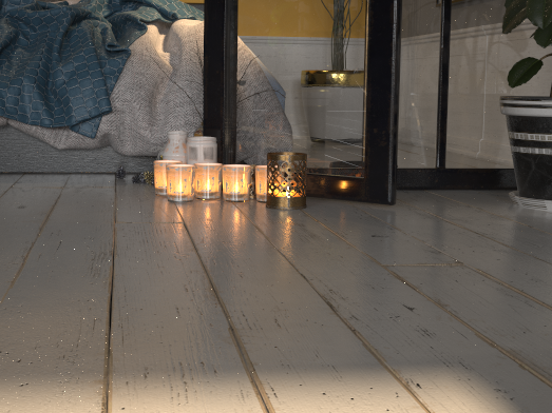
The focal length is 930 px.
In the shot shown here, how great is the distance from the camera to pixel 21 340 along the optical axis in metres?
1.15

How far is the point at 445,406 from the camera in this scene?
37.3 inches

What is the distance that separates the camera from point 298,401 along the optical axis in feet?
3.11

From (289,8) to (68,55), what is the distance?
92cm

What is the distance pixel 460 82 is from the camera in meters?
2.89

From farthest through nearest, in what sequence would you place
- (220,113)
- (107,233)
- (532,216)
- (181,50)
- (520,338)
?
1. (181,50)
2. (220,113)
3. (532,216)
4. (107,233)
5. (520,338)

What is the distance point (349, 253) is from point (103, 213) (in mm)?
744

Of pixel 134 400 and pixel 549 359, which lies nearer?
pixel 134 400

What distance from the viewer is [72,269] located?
62.5 inches

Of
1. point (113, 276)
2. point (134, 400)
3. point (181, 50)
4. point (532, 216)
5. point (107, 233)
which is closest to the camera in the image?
point (134, 400)

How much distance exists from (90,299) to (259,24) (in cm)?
145

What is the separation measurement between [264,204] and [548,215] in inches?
28.4

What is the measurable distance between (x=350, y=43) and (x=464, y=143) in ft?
2.09

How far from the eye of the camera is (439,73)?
2.87 metres

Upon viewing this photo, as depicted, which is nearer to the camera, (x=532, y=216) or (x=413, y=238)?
(x=413, y=238)

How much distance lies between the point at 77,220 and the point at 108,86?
1014 millimetres

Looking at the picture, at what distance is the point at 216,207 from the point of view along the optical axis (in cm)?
242

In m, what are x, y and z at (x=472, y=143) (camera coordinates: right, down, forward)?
(0.61, -0.20, 2.92)

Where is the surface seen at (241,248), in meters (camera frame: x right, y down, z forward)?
(-0.07, 0.08, 1.81)

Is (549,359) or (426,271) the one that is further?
(426,271)

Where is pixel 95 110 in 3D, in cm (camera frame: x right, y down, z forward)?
(-59, -32, 302)

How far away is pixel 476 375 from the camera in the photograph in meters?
1.05

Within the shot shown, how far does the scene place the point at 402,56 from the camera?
2844mm
